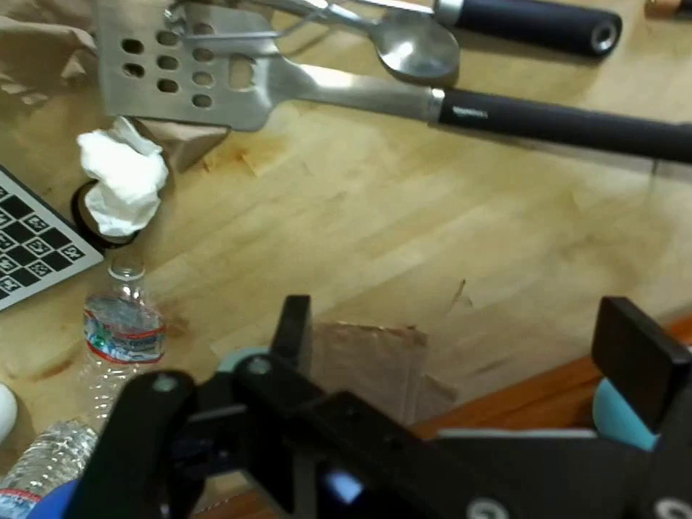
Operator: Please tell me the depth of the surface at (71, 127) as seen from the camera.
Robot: 0.443 metres
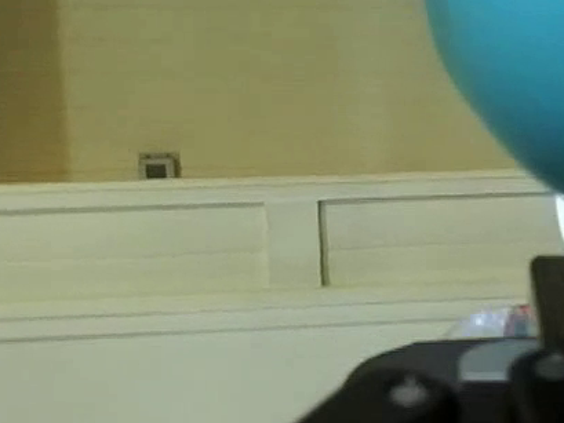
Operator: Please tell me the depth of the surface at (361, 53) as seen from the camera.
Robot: 3.036 metres
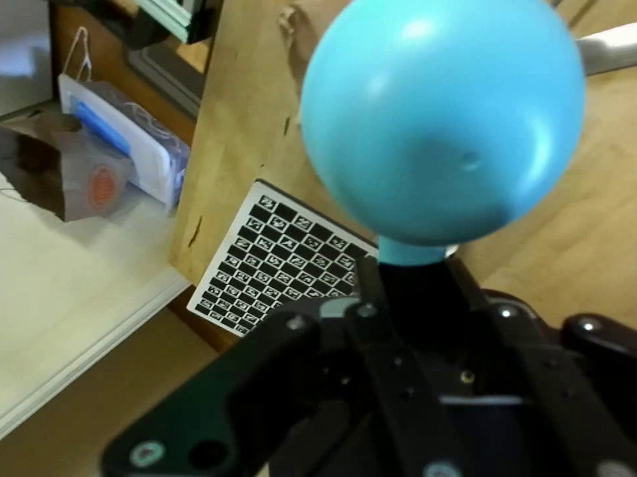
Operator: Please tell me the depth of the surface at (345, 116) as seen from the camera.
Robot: 0.110 metres
